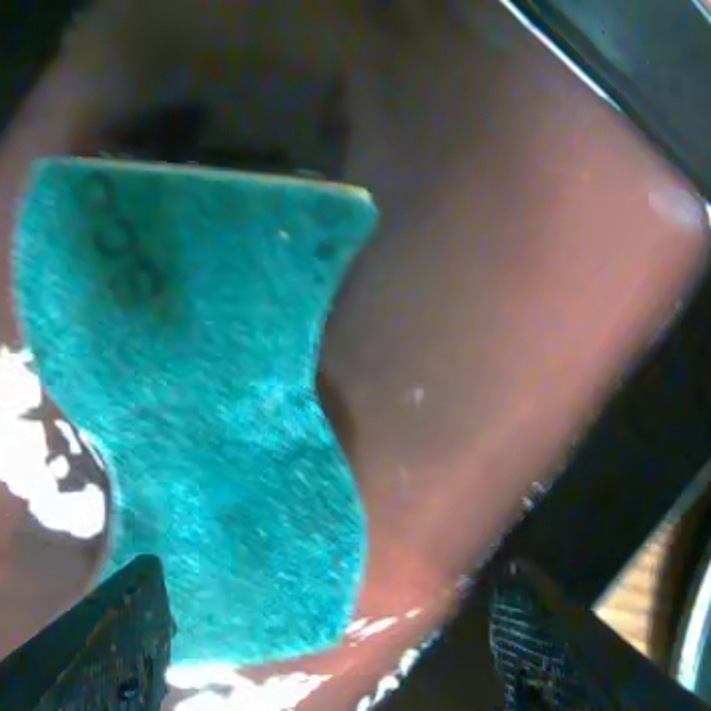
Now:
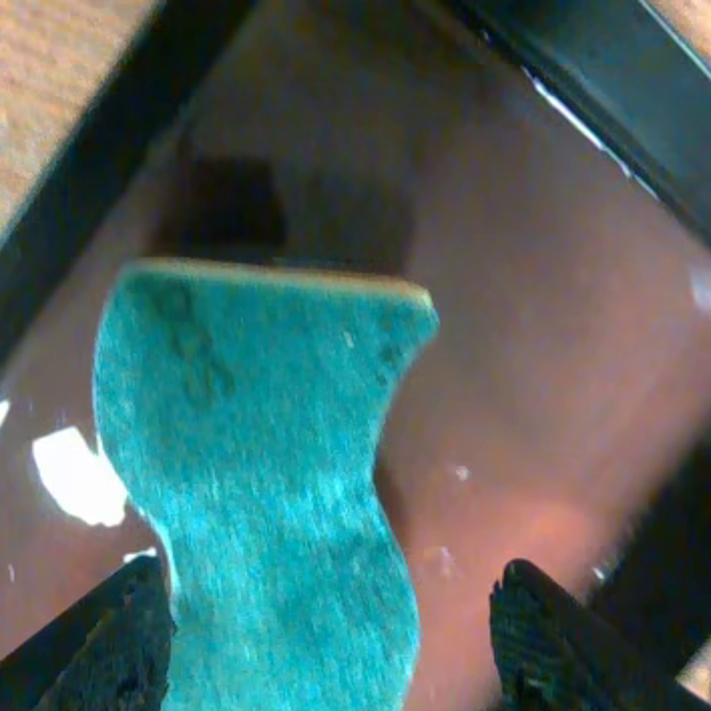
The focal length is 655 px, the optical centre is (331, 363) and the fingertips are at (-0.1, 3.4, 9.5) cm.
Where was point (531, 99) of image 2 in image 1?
out of view
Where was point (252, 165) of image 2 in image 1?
[175, 56]
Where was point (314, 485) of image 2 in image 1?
[252, 389]
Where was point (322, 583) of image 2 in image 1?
[265, 491]
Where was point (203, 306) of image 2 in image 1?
[128, 199]
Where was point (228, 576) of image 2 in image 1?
[169, 485]
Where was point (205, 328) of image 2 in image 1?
[131, 223]
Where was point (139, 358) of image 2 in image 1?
[61, 255]
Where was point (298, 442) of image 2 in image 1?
[234, 345]
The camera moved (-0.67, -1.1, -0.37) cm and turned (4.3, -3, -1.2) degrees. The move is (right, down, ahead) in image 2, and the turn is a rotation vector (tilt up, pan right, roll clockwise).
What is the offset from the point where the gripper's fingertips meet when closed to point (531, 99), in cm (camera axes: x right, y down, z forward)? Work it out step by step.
Match in image 1: out of view, so can't triangulate
Estimated depth ≈ 16.4 cm
Right of the camera = (x − centre x) × depth ÷ focal length = (531 − 331) × 16.4 ÷ 655 = 5.0 cm
Down from the camera = (y − centre y) × depth ÷ focal length = (99 − 363) × 16.4 ÷ 655 = -6.6 cm
From the fingertips = (right, down, depth) − fingertips = (5.0, -6.6, 16.4) − (-0.1, 3.4, 9.5) = (5.1, -10.0, 6.9) cm
If I closed now, would that point be between the fingertips? no
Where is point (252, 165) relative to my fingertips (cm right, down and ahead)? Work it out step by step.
Match in image 1: (175, 56)
Lens distortion: small
Without the rotation = (175, 56) rotated by (-4.3, 3, 1.2) degrees = (221, 114)
Parallax in y = 114 − 165 = -51 px
Pixels from centre = 114 − 363 = -249 px
Depth = (focal length × move down − pixels from centre × move ahead) ÷ parallax = (655 × (-1.1) − (-249) × (-0.37)) ÷ (-51) = (-720.5 − 92.13) ÷ (-51) = -812.63 ÷ (-51) = 15.9 cm
Right of the camera = (x − centre x) × depth ÷ focal length = (252 − 331) × 15.9 ÷ 655 = -1.9 cm
Down from the camera = (y − centre y) × depth ÷ focal length = (165 − 363) × 15.9 ÷ 655 = -4.8 cm
From the fingertips = (right, down, depth) − fingertips = (-1.9, -4.8, 15.9) − (-0.1, 3.4, 9.5) = (-1.8, -8.2, 6.4) cm
If I closed now, would that point be between the fingertips? no
